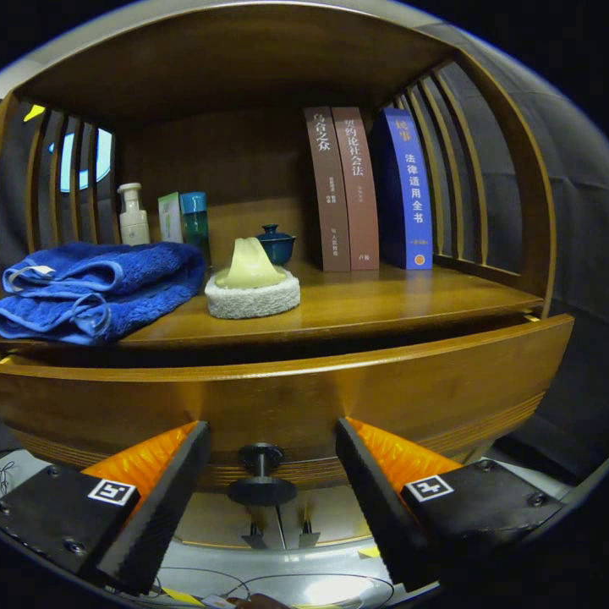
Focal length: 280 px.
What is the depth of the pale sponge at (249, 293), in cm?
20.2
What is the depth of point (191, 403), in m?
0.126
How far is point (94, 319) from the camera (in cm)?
15.2
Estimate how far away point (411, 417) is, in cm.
13.3
